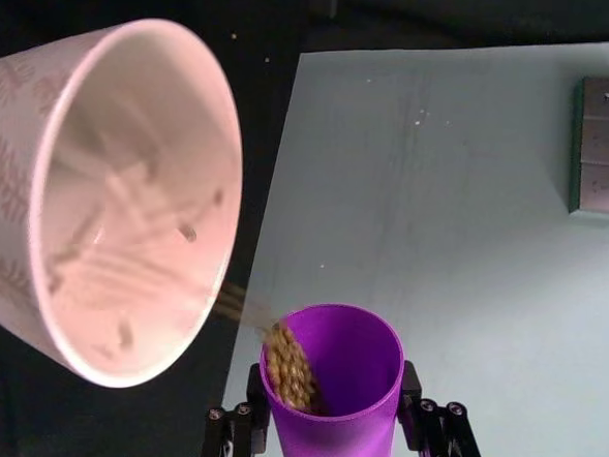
> Find the distance between the bowl at (227, 165) and the camera. In m, please. Answer in a sentence.
The bowl at (227, 165) has a depth from the camera of 0.212 m.
> Find the distance between the cup at (337, 385) and the camera. In m, please. Answer in a sentence.
The cup at (337, 385) has a depth from the camera of 0.172 m.
> Find the distance between the spot at pixel (383, 166) and the camera. In m, please. Answer in a sentence.
The spot at pixel (383, 166) has a depth from the camera of 0.818 m.
> Find the distance between the spot at pixel (246, 331) and the camera. In m, please. Answer in a sentence.
The spot at pixel (246, 331) has a depth from the camera of 0.786 m.
> Find the distance between the spot at pixel (113, 288) and the camera. In m, please. Answer in a sentence.
The spot at pixel (113, 288) has a depth from the camera of 0.191 m.
> Find the distance between the spot at pixel (528, 276) and the camera. In m, please. Answer in a sentence.
The spot at pixel (528, 276) has a depth from the camera of 0.723 m.
> Check whether the spot at pixel (100, 156) lies at a greater depth than the spot at pixel (160, 431).
no
